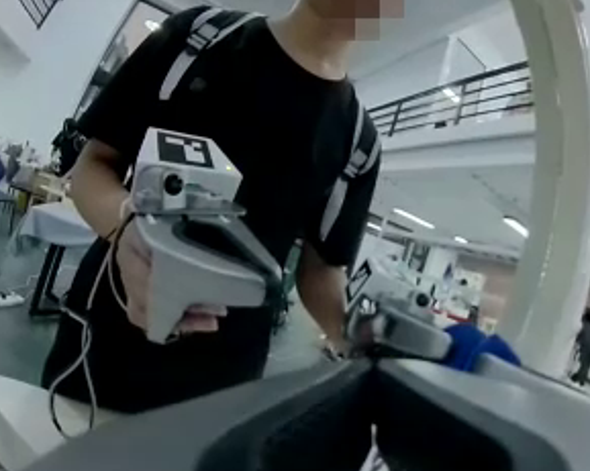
Looking at this photo, is the spot at (586, 204) or the spot at (292, 404) farther from where the picture was taken?
Answer: spot at (586, 204)
Based on this photo, what's the distance between the spot at (578, 208) and the spot at (292, 404)? I need it in millimetres. A rough figure will do. Digits only.
Answer: 333
what's the real distance the spot at (586, 204) to the spot at (329, 398)
I need it in millimetres. A rough figure will do. Digits only.
Answer: 327
Camera distance of the spot at (311, 423)? I need it in millimetres. A rough figure will do. Digits only.
Answer: 78
What is the depth value of the spot at (578, 208)? I need it in millimetres. A rough figure will do. Digits only.
Answer: 231
What's the depth to the spot at (311, 439)? I need it in millimetres. A rough figure will do. Digits only.
Answer: 78
How much distance separates the camera from the spot at (280, 382)? I need it in millimetres. A rough figure will do. Digits only.
Answer: 93
how far away is the spot at (329, 398) from the camera in this shot
I need it in millimetres. A rough figure will do. Digits only.
Answer: 84
